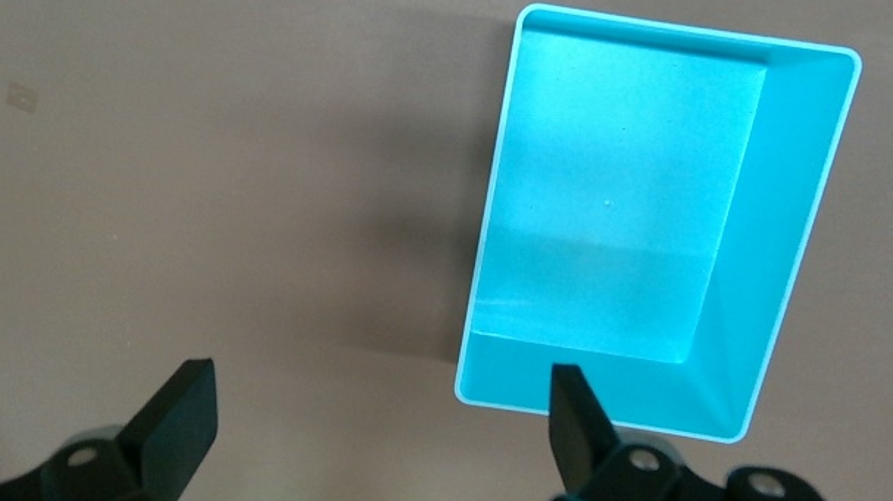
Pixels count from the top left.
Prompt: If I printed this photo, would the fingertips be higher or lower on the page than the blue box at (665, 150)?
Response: lower

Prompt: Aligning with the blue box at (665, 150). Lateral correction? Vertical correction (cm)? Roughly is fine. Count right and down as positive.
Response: 23, -4

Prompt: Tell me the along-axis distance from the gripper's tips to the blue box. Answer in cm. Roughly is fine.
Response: 35

